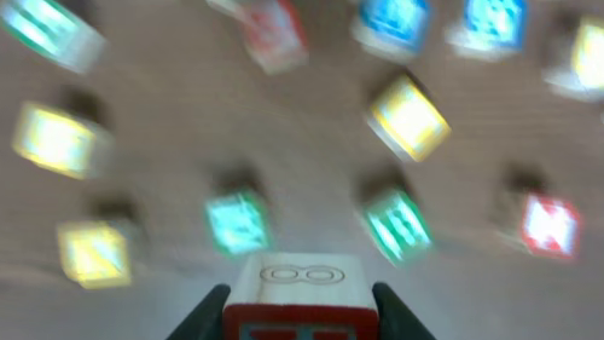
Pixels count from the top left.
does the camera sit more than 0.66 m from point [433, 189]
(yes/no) No.
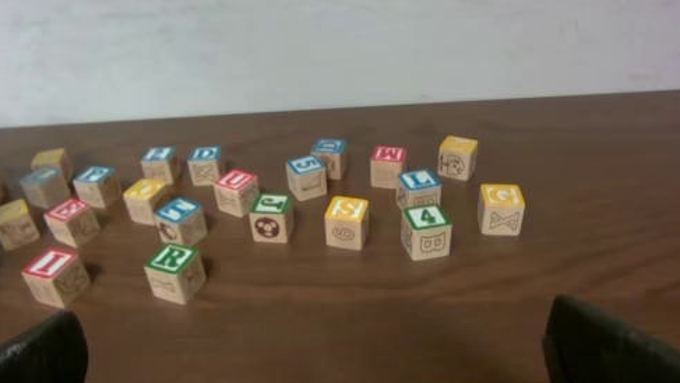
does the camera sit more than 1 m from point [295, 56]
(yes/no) No.
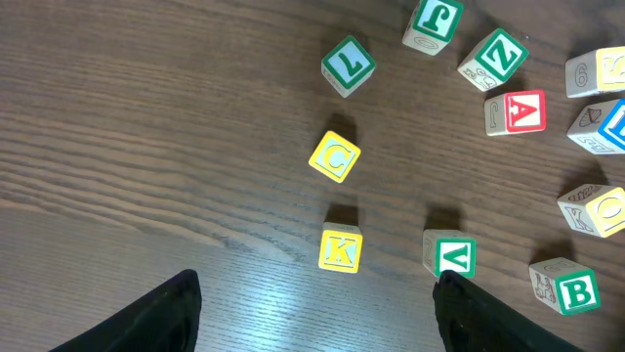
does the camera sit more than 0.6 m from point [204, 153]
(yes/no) No.
